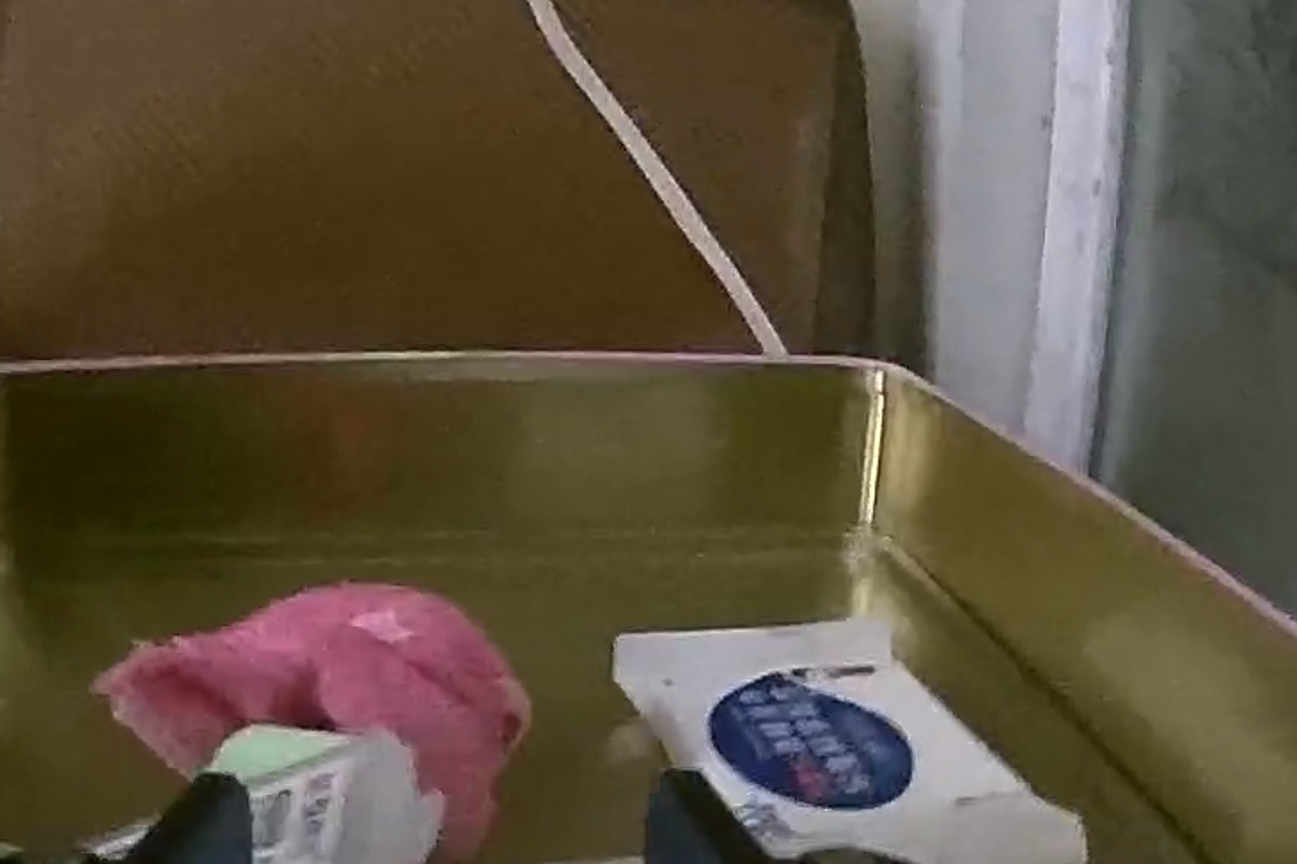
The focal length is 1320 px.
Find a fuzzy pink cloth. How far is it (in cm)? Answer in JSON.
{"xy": [353, 659], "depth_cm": 24.2}
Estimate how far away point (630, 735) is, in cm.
29.5
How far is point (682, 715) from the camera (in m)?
0.295
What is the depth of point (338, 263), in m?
0.470
